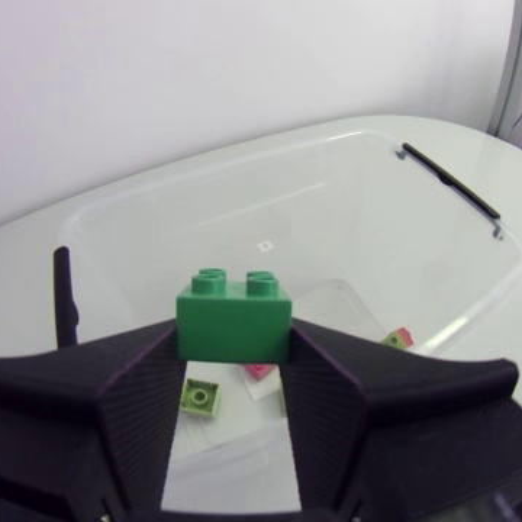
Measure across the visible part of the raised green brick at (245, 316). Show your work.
Actual span ≈ 3.4 cm
Endpoints: (175, 315), (291, 317)
Span in pixels = √((291 − 175)² + (317 − 315)²) = 116 px
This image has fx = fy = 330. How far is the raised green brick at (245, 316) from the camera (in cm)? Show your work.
Distance from the camera = focal length × actual span ÷ span in pixels = 330 × 3.4 ÷ 116 = 9.7 cm
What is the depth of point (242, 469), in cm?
23.5
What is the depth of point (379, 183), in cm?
28.2
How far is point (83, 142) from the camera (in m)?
0.500
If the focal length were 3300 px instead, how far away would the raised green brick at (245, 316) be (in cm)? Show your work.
Distance from the camera = focal length × actual span ÷ span in pixels = 3300 × 3.4 ÷ 116 = 96.7 cm
